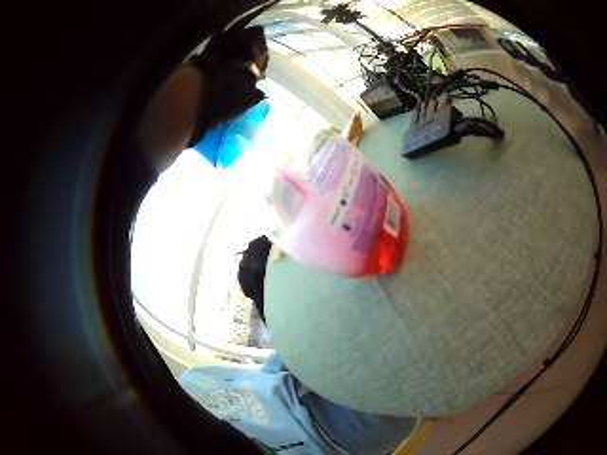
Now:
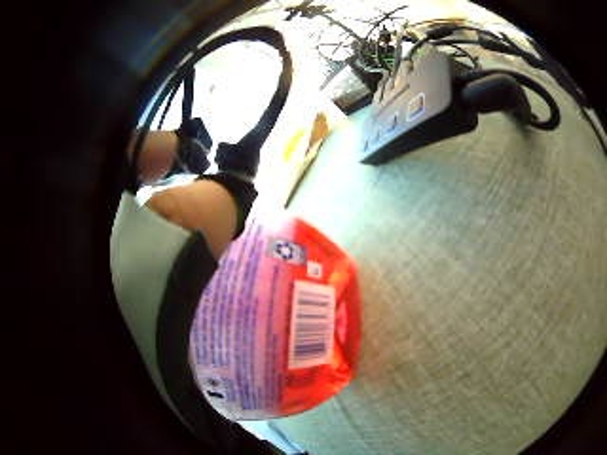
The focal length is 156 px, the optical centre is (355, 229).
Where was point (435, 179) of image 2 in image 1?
[445, 164]
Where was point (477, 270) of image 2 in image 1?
[464, 197]
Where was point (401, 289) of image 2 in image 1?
[431, 212]
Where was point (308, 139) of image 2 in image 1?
[346, 136]
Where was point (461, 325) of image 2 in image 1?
[461, 218]
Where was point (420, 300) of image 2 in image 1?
[440, 214]
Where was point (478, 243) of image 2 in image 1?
[464, 187]
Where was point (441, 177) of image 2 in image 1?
[448, 163]
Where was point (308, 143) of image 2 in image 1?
[346, 139]
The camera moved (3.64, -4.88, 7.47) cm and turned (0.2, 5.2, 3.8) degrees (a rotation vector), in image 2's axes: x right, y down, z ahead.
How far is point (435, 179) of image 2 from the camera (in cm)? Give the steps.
Same point in image 1: (445, 164)
Lens distortion: too large to triangulate
Depth ≈ 7.8 cm
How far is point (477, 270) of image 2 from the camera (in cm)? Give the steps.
Same point in image 1: (464, 197)
Lens distortion: too large to triangulate
Depth ≈ 4.5 cm
